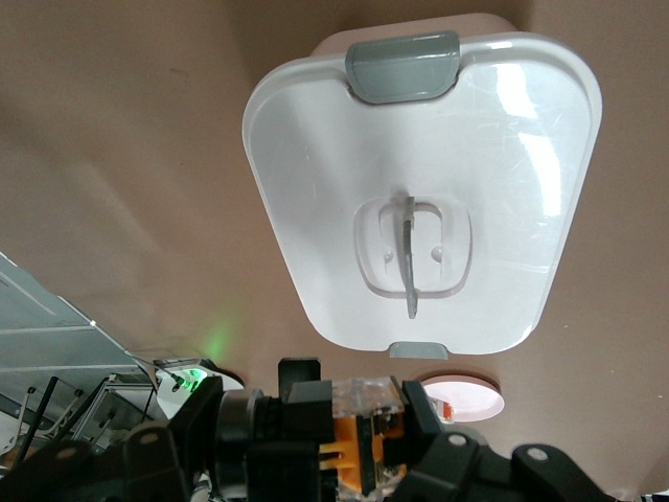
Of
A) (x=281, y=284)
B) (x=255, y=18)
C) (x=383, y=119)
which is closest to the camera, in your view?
(x=383, y=119)

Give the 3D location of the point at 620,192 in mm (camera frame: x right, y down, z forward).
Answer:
(314, -70, 446)

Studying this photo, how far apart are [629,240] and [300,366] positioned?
0.49 meters

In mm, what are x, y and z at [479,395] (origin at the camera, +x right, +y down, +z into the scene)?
(284, 282, 810)

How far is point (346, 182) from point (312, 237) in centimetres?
7.0

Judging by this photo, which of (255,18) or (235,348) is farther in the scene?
(235,348)

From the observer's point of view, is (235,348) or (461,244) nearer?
(461,244)

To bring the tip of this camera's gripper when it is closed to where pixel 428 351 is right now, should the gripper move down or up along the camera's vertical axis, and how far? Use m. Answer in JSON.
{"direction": "down", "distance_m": 0.047}

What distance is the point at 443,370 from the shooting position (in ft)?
2.57

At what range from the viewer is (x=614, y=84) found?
1.200 feet

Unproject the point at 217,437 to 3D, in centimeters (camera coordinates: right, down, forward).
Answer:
(-3.7, 5.7, 12.6)

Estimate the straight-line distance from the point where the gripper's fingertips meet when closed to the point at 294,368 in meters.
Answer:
0.02

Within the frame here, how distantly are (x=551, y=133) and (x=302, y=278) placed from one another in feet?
0.80

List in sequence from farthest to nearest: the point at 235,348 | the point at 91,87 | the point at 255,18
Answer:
the point at 235,348, the point at 91,87, the point at 255,18

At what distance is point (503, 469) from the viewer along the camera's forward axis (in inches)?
4.15

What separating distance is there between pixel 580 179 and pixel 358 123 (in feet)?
0.51

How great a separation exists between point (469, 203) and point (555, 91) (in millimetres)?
93

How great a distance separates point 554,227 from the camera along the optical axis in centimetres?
30.1

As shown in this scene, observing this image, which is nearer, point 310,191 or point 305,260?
point 310,191

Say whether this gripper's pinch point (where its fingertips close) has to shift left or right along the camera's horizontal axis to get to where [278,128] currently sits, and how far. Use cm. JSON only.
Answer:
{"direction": "left", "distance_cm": 3.0}

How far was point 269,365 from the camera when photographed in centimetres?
87.3

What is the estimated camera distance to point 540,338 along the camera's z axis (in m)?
0.66

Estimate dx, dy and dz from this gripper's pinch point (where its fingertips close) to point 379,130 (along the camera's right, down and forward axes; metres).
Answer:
(0.038, -0.144, 0.101)

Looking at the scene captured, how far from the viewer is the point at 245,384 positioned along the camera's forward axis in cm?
96.4

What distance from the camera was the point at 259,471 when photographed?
4.70 inches

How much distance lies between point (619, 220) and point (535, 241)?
23.8 cm

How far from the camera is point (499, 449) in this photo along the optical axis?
1.02 metres
